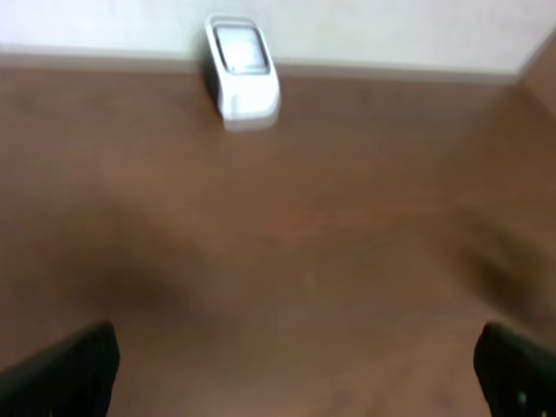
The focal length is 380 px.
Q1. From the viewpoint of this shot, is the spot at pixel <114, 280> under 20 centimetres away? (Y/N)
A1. N

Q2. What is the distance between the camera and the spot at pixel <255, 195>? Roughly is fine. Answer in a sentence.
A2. Along the camera's viewing axis, the spot at pixel <255, 195> is 49 centimetres out.

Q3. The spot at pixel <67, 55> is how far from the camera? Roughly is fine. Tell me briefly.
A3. The depth of the spot at pixel <67, 55> is 53 centimetres.

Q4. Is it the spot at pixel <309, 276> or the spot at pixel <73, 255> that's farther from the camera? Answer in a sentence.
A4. Of the spot at pixel <309, 276> and the spot at pixel <73, 255>, the one with the larger depth is the spot at pixel <309, 276>.

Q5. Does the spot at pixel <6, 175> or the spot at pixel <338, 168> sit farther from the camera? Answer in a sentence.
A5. Of the pair the spot at pixel <6, 175> and the spot at pixel <338, 168>, the one farther out is the spot at pixel <338, 168>.

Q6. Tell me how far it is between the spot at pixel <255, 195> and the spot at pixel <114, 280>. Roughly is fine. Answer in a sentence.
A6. The vector from the spot at pixel <255, 195> to the spot at pixel <114, 280> has a length of 20 centimetres.

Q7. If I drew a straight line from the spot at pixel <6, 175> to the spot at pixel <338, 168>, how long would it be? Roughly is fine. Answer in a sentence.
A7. Measured in 3D, the distance from the spot at pixel <6, 175> to the spot at pixel <338, 168> is 41 centimetres.

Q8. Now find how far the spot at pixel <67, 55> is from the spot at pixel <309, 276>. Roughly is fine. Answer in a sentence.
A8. Measured in 3D, the distance from the spot at pixel <309, 276> to the spot at pixel <67, 55> is 45 centimetres.

